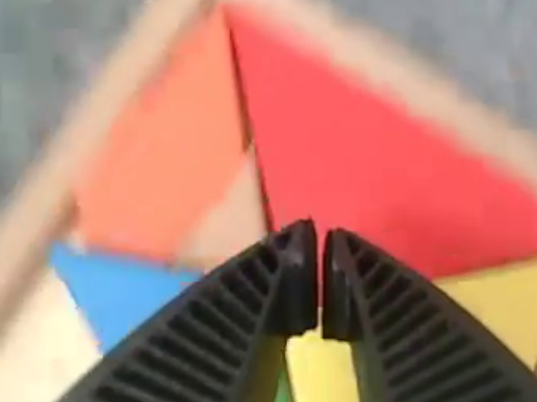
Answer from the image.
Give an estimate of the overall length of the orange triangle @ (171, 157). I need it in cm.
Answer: 4.6 centimeters
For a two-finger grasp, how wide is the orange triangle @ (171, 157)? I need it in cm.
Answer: 2.9 centimeters
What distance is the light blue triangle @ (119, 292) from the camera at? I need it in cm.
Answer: 14.4 centimeters
